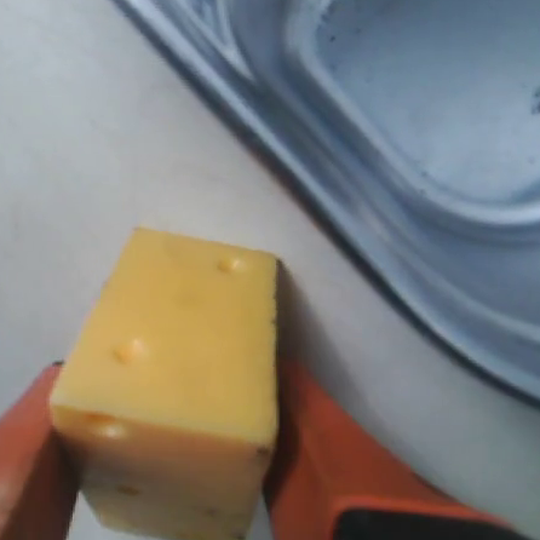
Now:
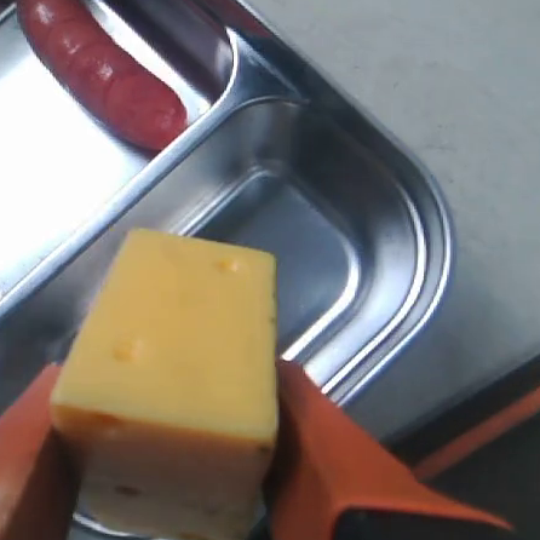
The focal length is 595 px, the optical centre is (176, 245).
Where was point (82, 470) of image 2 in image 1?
on the gripper
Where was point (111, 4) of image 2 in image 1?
out of view
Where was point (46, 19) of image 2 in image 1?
out of view
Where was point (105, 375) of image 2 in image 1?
moved
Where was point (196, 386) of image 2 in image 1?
moved
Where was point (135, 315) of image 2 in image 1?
moved
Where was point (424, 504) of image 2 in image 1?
on the gripper
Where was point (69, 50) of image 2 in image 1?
out of view
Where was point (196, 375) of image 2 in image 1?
moved
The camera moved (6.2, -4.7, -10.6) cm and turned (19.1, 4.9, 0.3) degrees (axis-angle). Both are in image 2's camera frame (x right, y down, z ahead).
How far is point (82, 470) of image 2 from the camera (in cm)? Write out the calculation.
In image 1: it moves with the camera, so can't triangulate
Estimated depth ≈ 9.6 cm
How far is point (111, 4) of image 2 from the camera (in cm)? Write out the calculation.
In image 1: out of view, so can't triangulate
Estimated depth ≈ 25.2 cm
